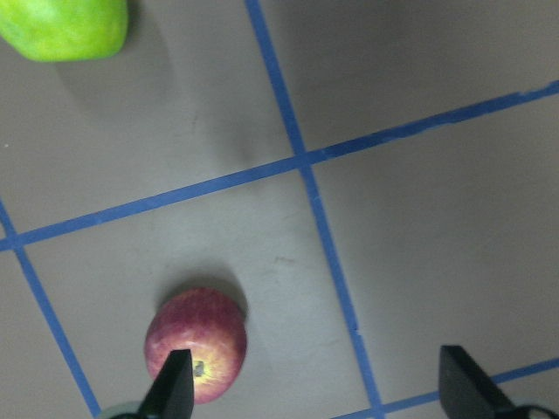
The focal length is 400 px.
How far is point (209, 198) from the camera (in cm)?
31.8
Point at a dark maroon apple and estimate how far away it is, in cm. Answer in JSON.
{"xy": [201, 320], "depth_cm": 27.9}
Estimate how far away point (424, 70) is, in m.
0.30
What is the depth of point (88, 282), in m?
0.33
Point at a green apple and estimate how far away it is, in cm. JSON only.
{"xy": [45, 30], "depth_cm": 22.5}
